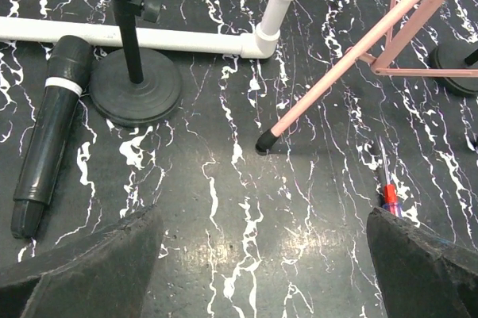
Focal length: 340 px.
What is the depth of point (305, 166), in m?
0.45
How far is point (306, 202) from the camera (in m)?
0.43
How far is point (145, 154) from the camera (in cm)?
40.9
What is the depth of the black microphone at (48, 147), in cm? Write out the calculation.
Physical size ~ 23.3 cm
Edge pixels: (26, 237), (77, 37)
Apparent size = sqrt((77 - 26)**2 + (237 - 37)**2) = 206 px
Distance = focal length * physical size / apparent size = 340 * 23.3 / 206 = 38.5 cm
